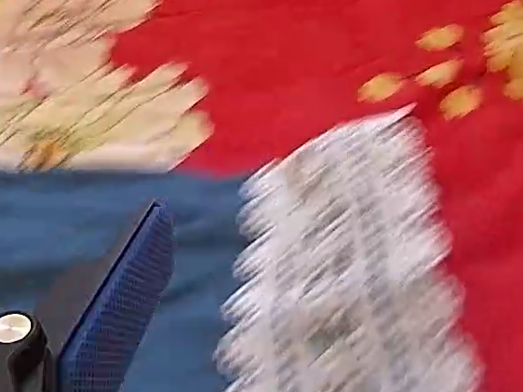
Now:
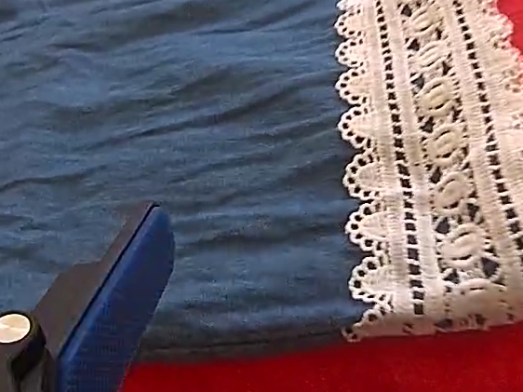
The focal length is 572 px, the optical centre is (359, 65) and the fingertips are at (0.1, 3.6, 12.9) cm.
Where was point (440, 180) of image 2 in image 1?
out of view
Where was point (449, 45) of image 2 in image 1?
out of view
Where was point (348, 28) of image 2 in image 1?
[234, 360]
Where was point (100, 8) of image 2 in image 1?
out of view
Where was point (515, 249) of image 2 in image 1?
out of view
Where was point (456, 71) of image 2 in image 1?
out of view
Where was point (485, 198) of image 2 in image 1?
out of view
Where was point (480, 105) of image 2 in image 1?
out of view
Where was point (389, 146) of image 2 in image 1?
out of view
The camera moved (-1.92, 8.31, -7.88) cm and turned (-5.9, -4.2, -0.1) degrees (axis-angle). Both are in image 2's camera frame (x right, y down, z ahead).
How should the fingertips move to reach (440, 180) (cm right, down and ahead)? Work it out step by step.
Same point in image 1: out of view, so can't triangulate
Depth by eye ≈ 17.5 cm
Right of the camera = (x − centre x) × depth ÷ focal length = (440 − 359) × 17.5 ÷ 572 = 2.5 cm
Down from the camera = (y − centre y) × depth ÷ focal length = (180 − 65) × 17.5 ÷ 572 = 3.5 cm
From the fingertips = (right, down, depth) − fingertips = (2.5, 3.5, 17.5) − (0.1, 3.6, 12.9) = (2.4, -0.1, 4.6) cm
Between the fingers? no
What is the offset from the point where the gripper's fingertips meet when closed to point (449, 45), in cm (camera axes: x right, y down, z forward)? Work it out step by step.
Same point in image 1: out of view, so can't triangulate
Depth by eye ≈ 20.7 cm
Right of the camera = (x − centre x) × depth ÷ focal length = (449 − 359) × 20.7 ÷ 572 = 3.3 cm
Down from the camera = (y − centre y) × depth ÷ focal length = (45 − 65) × 20.7 ÷ 572 = -0.7 cm
From the fingertips = (right, down, depth) − fingertips = (3.3, -0.7, 20.7) − (0.1, 3.6, 12.9) = (3.2, -4.3, 7.8) cm
Between the fingers? no
